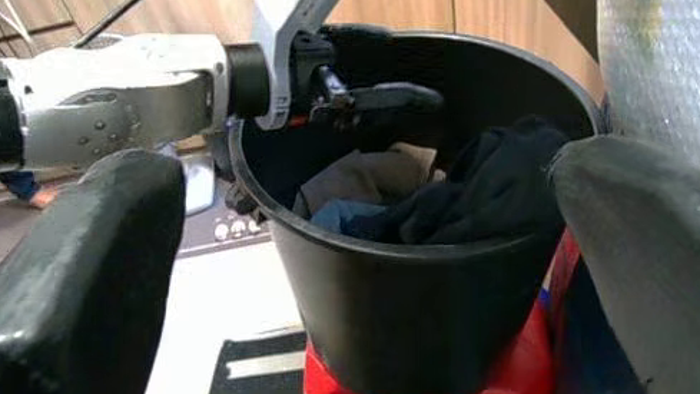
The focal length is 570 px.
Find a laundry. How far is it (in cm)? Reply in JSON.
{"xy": [388, 176], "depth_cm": 57.0}
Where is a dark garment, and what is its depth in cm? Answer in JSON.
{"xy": [493, 197], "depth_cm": 38.0}
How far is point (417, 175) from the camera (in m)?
0.572
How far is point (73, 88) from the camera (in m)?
0.281
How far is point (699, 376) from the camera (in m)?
0.067
